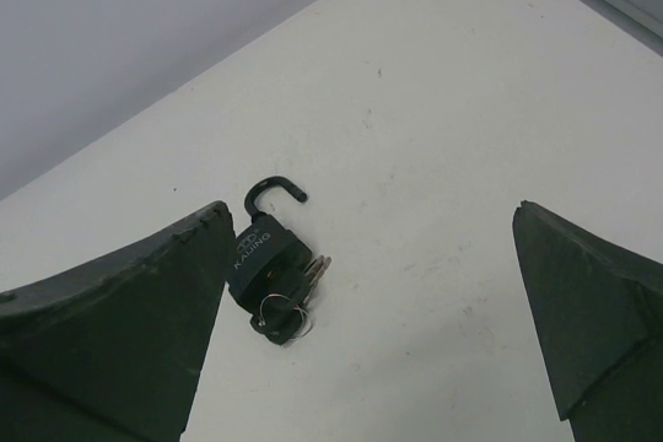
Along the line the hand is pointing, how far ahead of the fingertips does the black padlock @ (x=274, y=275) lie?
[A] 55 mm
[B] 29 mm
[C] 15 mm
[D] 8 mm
[A] 55 mm
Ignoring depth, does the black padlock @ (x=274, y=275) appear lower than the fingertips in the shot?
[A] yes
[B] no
[A] yes
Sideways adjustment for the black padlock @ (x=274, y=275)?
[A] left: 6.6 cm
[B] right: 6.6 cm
[A] left: 6.6 cm
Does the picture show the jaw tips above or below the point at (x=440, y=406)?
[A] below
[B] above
[B] above
